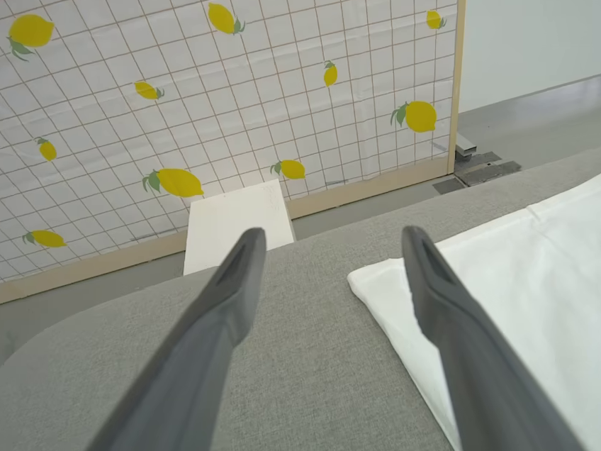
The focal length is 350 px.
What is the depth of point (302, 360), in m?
0.246
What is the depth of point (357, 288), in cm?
27.7
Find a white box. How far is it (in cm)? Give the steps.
Pixel: (235, 219)
Edge pixels: (187, 239), (286, 209)
Size in the image = sqrt((286 - 187)^2 + (239 - 209)^2) = 103 px
Physical size: about 21.5 cm
Distance = focal length * physical size / size in the image = 350 * 21.5 / 103 = 73.1 cm
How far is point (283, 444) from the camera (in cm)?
20.6
